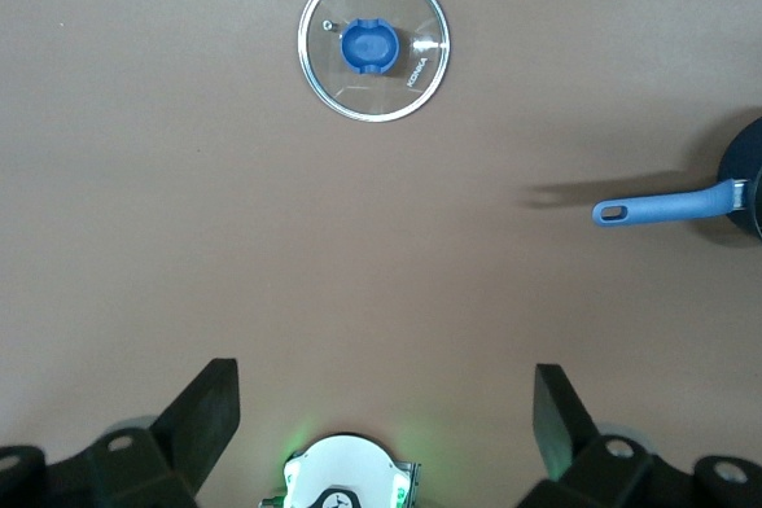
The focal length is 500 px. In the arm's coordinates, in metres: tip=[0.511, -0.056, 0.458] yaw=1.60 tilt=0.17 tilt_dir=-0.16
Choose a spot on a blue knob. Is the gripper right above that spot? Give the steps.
Blue knob: pixel (369, 47)
Where the gripper would land: (421, 157)
Error right in the picture ≈ -0.050 m
Error up in the picture ≈ 0.129 m
Picture right, in the arm's axes = (cos(yaw), sin(yaw)) = (cos(1.60), sin(1.60)) = (-0.029, 1.000)
Picture up, in the arm's axes = (-sin(yaw), cos(yaw)) = (-1.000, -0.029)
Move = error right × picture right + error up × picture up = -0.050 × (-0.029, 1.000) + 0.129 × (-1.000, -0.029) = (-0.128, -0.054) m
New position = tip + move = (0.511, -0.056) + (-0.128, -0.054) = (0.383, -0.110) m
Length of the move = √((-0.128)² + (-0.054)²) = 0.139 m
Lined up (within 0.02 m)? 0.139 ≥ 0.02, so no
